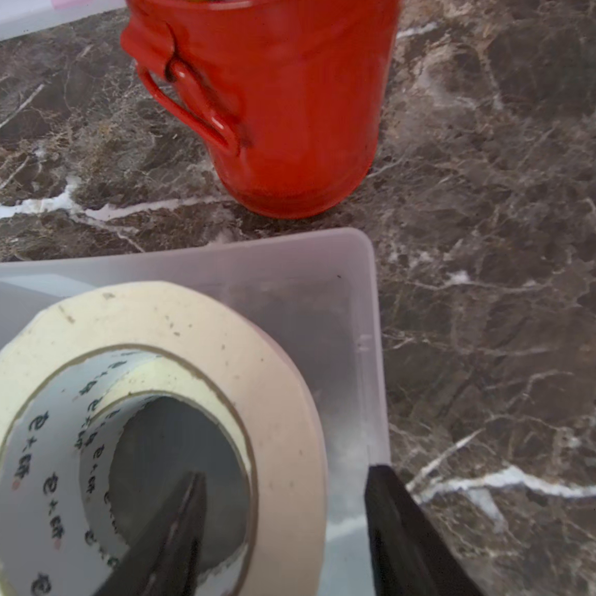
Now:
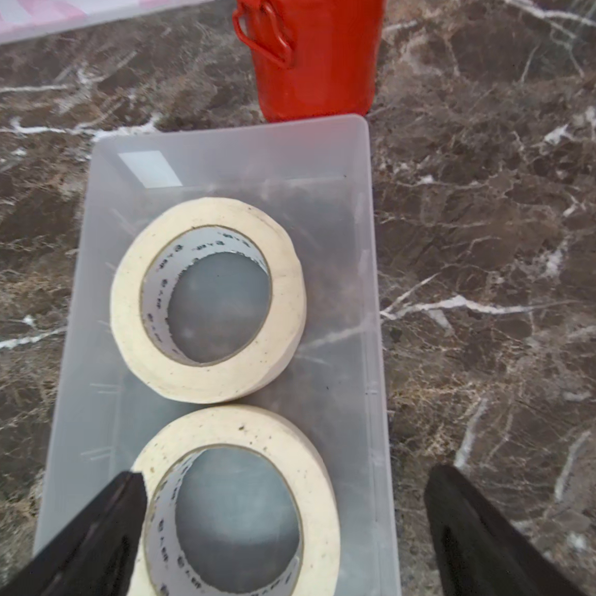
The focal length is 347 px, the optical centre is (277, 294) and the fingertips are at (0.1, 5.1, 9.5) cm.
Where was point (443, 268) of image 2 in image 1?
[488, 421]
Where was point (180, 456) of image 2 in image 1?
out of view
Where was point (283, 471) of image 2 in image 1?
out of view
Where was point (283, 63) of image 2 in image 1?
[226, 147]
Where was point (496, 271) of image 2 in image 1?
[568, 427]
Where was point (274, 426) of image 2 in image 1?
out of view
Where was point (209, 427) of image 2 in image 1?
out of view
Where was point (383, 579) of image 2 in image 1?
out of view
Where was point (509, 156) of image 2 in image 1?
[582, 239]
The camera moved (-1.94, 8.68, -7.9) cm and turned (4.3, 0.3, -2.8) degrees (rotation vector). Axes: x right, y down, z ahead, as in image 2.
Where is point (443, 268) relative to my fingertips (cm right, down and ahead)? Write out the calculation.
Same point in image 1: (488, 421)
Lens distortion: small
With the camera's turn undone = (488, 421) rotated by (-4.3, -0.3, 2.8) degrees = (485, 462)
Parallax in y = 462 - 268 = 194 px
Pixels from centre = 462 - 294 = 168 px
Depth = (focal length · move down - pixels from centre · move ahead) / parallax = (347 · 8.68 - 168 · (-7.9)) / 194 = (3011.96 - (-1327.2)) / 194 = 4339.16 / 194 = 22.4 cm
Right of the camera = (x - centre x) · depth / focal length = (443 - 277) · 22.4 / 347 = 10.7 cm
Down from the camera = (y - centre y) · depth / focal length = (268 - 294) · 22.4 / 347 = -1.7 cm
From the fingertips = (right, down, depth) - fingertips = (10.7, -1.7, 22.4) - (0.1, 5.1, 9.5) = (10.6, -6.8, 12.9) cm
Between the fingers? no
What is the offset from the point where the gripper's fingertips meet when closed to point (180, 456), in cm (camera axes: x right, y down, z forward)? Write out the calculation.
Same point in image 1: out of view, so can't triangulate
Estimated depth ≈ 18.2 cm
Right of the camera ≈ -5.1 cm
Down from the camera ≈ 7.9 cm
From the fingertips = (right, down, depth) - fingertips = (-5.1, 7.9, 18.2) - (0.1, 5.1, 9.5) = (-5.2, 2.8, 8.7) cm
Between the fingers? no
